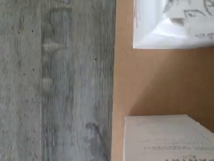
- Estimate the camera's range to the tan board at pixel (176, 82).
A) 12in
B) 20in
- A
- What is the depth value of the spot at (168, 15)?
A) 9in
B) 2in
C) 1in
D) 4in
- D
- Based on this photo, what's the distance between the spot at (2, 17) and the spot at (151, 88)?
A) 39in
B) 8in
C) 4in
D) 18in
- B
